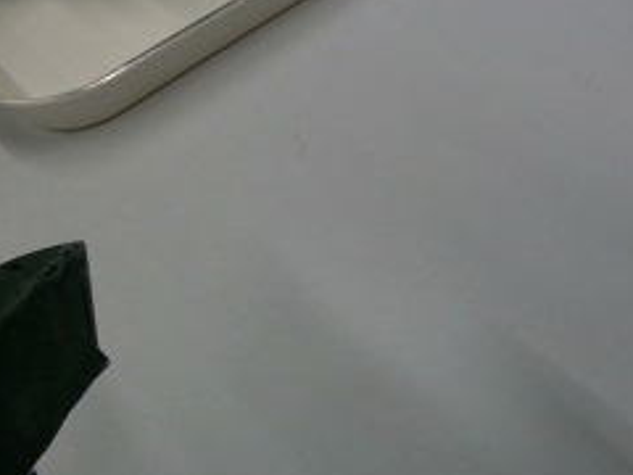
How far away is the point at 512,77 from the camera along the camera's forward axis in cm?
17.4

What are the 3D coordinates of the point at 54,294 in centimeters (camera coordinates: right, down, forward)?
(-3.6, 0.8, 7.8)

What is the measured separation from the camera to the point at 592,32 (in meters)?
0.182

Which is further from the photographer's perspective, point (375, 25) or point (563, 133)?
point (375, 25)

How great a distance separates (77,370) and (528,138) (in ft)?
0.425

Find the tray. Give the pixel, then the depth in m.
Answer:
[199, 22], 0.177 m

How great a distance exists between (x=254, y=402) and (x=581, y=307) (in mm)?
76

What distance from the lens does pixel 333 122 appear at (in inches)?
6.74

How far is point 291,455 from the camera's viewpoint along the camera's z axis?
0.118 meters

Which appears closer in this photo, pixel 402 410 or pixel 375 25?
pixel 402 410

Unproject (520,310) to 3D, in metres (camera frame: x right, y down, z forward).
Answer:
(0.047, 0.016, 0.130)

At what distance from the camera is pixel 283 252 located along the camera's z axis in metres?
0.147

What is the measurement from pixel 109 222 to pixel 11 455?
0.097 metres

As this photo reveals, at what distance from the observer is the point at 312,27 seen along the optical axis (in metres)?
0.199

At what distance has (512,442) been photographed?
0.376 ft

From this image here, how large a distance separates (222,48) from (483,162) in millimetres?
99

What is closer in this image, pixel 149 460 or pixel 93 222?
pixel 149 460

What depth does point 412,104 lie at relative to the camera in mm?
172
